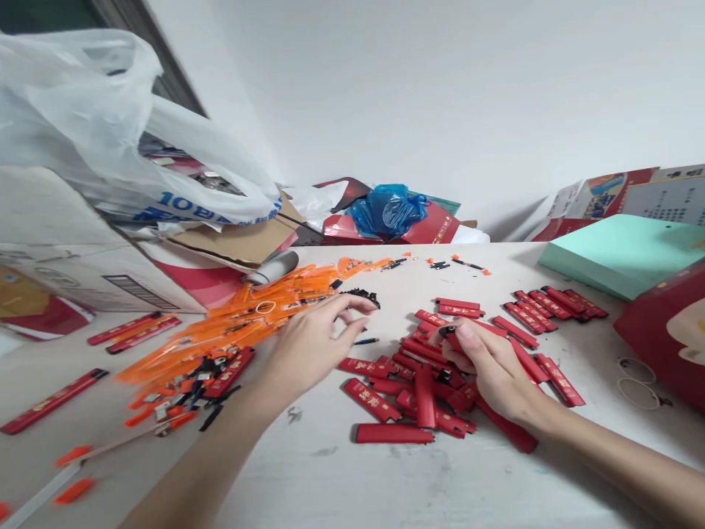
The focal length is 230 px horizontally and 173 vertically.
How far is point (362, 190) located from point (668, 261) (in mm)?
900

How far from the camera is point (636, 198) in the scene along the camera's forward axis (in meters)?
0.454

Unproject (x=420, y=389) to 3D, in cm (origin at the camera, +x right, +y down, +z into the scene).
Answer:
(7.4, 18.1, 24.5)

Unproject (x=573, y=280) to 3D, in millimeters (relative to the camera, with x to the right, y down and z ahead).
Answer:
(445, 43, 376)

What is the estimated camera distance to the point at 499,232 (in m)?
1.061

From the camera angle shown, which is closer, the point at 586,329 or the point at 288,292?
the point at 586,329

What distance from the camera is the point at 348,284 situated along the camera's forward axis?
47.4cm

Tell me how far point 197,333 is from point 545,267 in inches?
25.65

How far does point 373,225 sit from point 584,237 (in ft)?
1.922

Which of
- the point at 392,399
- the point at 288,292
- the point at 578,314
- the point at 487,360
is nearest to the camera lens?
the point at 487,360

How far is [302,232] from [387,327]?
2.219 feet

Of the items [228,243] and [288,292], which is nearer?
[228,243]

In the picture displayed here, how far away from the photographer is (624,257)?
0.311 meters

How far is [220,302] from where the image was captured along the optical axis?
468 mm

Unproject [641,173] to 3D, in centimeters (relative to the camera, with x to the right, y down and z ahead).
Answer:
(77.2, -33.1, 44.6)

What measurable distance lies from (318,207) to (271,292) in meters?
0.469

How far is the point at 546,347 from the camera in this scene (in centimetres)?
27.9

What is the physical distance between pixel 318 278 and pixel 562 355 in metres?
0.444

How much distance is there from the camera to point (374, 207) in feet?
2.627

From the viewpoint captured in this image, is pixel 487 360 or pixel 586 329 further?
pixel 586 329

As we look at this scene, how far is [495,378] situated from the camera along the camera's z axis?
0.172 m

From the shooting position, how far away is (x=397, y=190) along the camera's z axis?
0.855m

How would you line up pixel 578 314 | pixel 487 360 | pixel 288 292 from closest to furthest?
pixel 487 360 → pixel 578 314 → pixel 288 292
